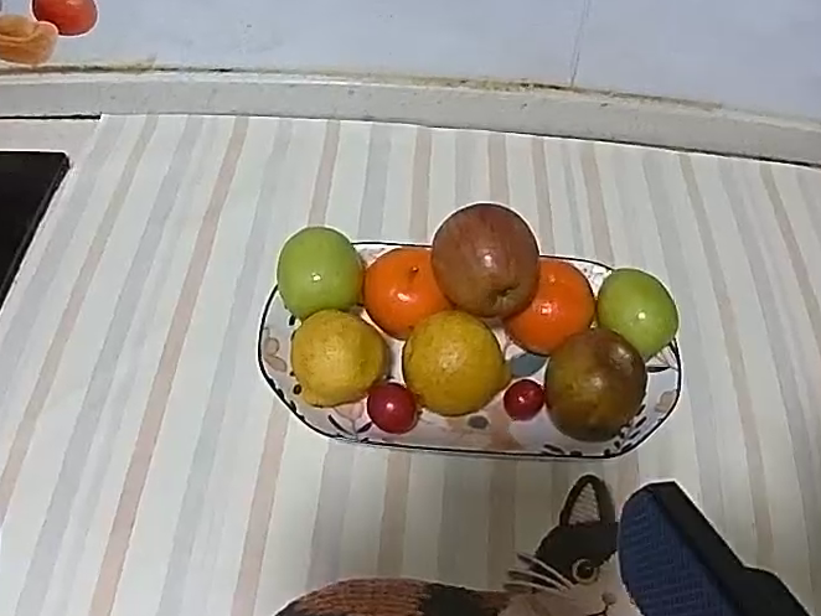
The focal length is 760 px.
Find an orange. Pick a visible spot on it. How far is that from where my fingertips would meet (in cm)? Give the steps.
Where the fingertips would meet: at (301, 463), depth ≈ 13.1 cm
Orange: at (562, 303), depth ≈ 46.6 cm
Ahead = object depth − fingertip depth = 46.6 − 13.1 = 33.5 cm
Right of the fingertips ≈ 16.6 cm
Down from the fingertips ≈ -1.1 cm
Straight-line distance = √(ahead² + right² + down²) = √(33.5² + 16.6² + (-1.1)²) = 37.4 cm
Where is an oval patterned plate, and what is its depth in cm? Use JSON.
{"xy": [494, 431], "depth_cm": 45.5}
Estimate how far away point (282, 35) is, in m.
0.631
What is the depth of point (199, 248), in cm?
58.5
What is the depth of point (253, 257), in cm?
57.5
